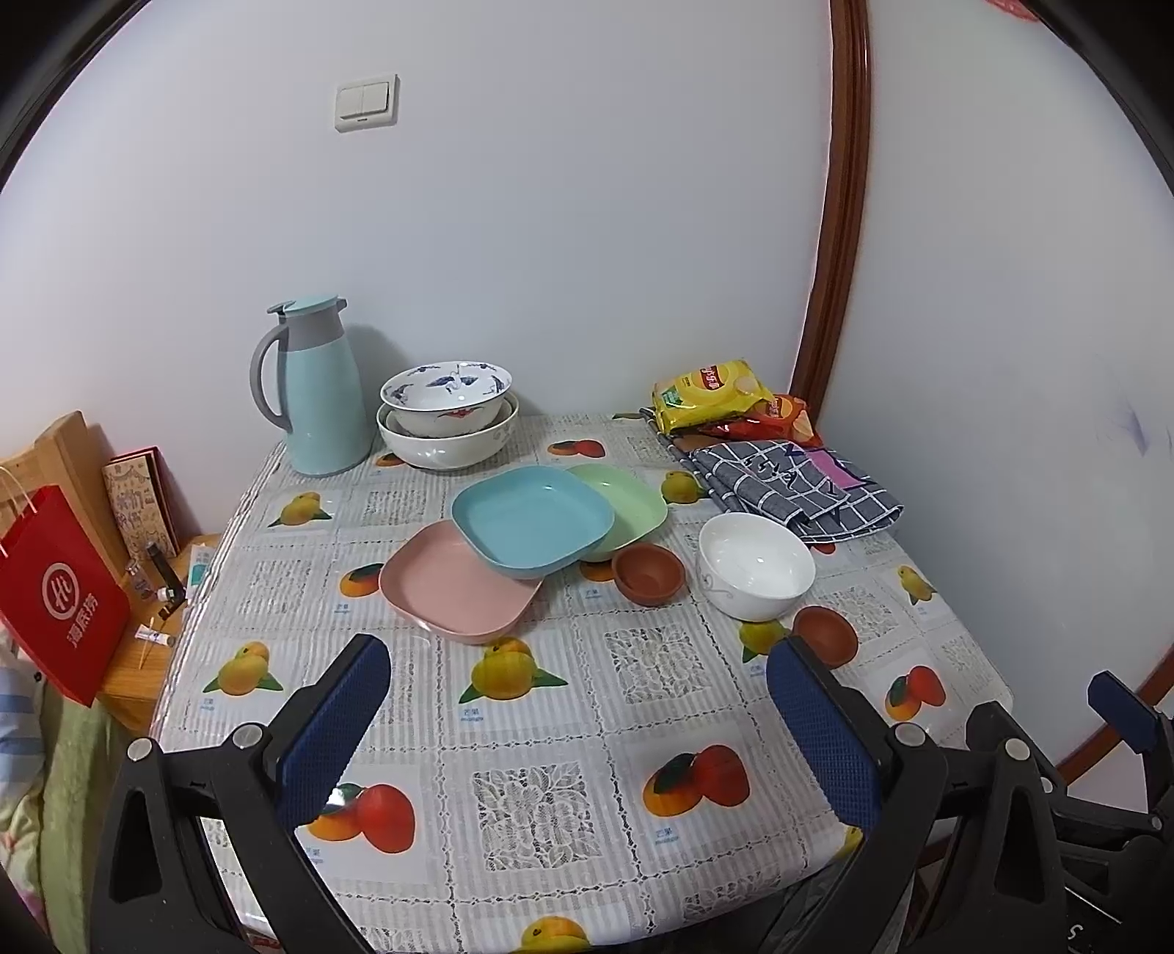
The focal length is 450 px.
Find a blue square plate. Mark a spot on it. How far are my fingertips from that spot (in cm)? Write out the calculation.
Where the fingertips would meet: at (578, 628), depth ≈ 13.1 cm
Blue square plate: at (532, 521), depth ≈ 45.3 cm
Ahead = object depth − fingertip depth = 45.3 − 13.1 = 32.2 cm
Right of the fingertips ≈ -4.7 cm
Down from the fingertips ≈ -2.4 cm
Distance = √(ahead² + right² + down²) = √(32.2² + (-4.7)² + (-2.4)²) = 32.6 cm
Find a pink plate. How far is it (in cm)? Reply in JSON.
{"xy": [434, 581], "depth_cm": 41.6}
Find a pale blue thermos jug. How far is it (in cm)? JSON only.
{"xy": [323, 419], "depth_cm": 51.6}
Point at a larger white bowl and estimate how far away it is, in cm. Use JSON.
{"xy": [756, 568], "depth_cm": 44.7}
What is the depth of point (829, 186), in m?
0.576
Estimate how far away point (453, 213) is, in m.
0.524
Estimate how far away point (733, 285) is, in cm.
68.9
